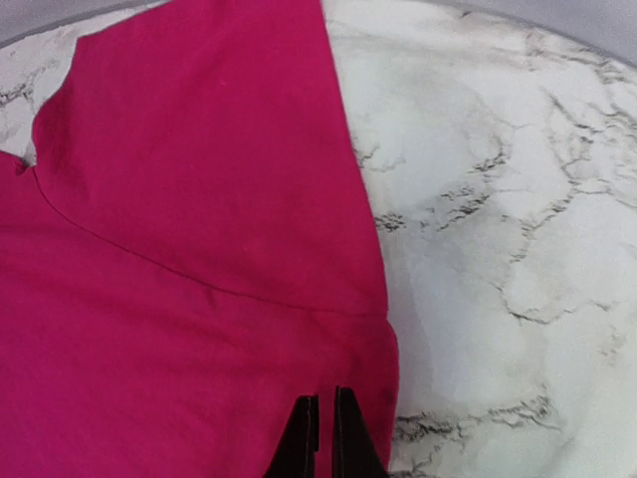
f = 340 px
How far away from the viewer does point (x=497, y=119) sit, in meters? about 0.124 m
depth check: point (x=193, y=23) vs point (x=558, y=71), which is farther point (x=193, y=23)
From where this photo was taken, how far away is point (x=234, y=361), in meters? about 0.117 m
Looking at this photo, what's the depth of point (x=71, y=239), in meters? about 0.141 m
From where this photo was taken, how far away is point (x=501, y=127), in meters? about 0.123 m
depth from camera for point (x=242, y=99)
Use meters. about 0.141 m
